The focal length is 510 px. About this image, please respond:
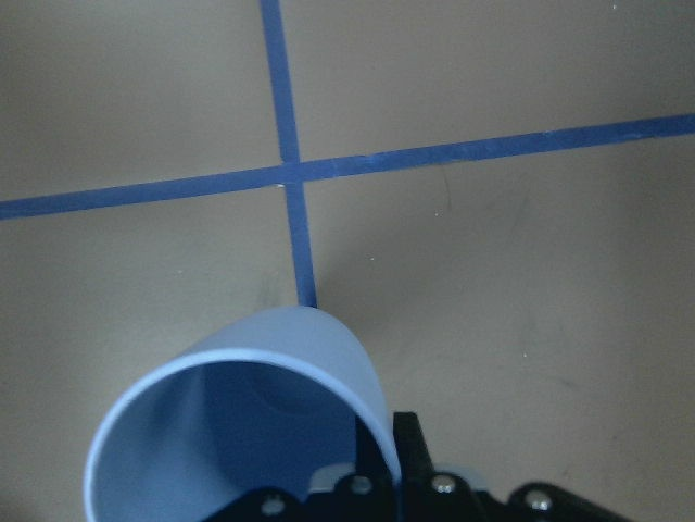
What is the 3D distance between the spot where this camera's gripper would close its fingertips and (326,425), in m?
0.065

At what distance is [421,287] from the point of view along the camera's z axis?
0.260 meters

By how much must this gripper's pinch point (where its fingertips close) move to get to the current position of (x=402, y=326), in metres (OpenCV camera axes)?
(0.016, -0.024, 0.102)

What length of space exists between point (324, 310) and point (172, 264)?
3.33 inches

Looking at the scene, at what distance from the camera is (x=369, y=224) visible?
0.851 feet

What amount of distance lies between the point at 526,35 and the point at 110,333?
0.264 meters

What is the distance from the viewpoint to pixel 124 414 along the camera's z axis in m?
0.136

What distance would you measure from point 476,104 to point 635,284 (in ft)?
0.396

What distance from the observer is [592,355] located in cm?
25.8

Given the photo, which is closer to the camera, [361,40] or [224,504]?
[224,504]

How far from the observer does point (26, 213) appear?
0.893ft

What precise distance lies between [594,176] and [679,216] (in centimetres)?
4.6

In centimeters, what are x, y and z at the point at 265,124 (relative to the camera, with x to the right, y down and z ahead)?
(-4.3, -7.0, 25.9)

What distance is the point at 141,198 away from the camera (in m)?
0.267

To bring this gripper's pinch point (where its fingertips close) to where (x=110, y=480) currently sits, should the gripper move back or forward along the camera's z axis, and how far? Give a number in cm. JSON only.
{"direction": "back", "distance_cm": 2.7}

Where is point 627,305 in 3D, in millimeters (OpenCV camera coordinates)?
(140, 22, 255)

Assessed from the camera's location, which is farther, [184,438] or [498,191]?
[498,191]

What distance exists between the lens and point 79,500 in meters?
0.285

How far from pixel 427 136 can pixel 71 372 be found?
231 millimetres

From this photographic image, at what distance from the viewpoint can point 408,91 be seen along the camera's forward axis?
252mm

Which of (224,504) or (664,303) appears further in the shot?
(664,303)

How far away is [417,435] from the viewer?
0.140 m

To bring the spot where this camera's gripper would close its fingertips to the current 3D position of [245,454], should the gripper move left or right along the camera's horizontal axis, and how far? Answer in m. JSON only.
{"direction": "left", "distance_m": 0.052}

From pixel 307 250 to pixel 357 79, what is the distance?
0.090 meters

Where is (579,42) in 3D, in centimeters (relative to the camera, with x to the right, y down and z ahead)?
(11.1, -10.6, 24.5)
